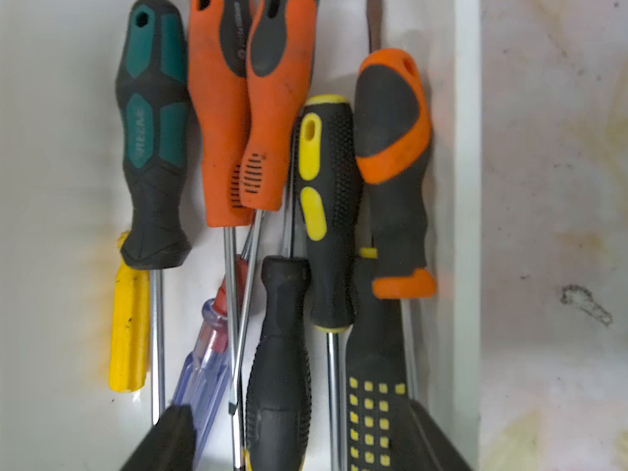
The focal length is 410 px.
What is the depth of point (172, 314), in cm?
19.9
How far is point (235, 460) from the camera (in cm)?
16.2
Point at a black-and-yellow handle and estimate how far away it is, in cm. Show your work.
Pixel: (327, 166)
Edges: (329, 95), (329, 331)
Apparent size = 331 - 95 = 236 px
Actual size: about 8.4 cm
Depth = focal length * actual size / apparent size = 410 * 8.4 / 236 = 14.6 cm
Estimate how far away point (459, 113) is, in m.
0.098
